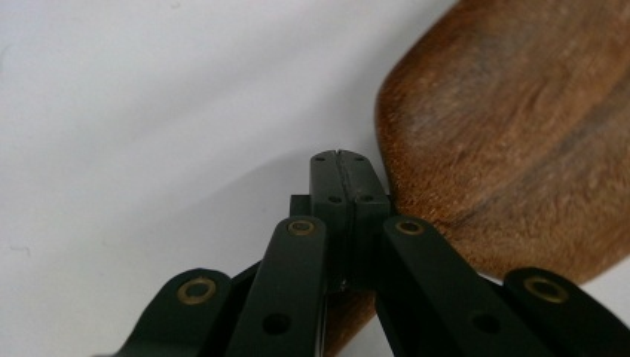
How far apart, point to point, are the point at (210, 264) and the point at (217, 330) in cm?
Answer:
Approx. 7 cm.
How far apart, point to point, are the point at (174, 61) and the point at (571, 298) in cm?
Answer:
Approx. 14 cm.
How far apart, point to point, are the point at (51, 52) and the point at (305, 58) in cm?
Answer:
Approx. 10 cm.
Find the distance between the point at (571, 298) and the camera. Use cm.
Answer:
Approx. 6 cm.
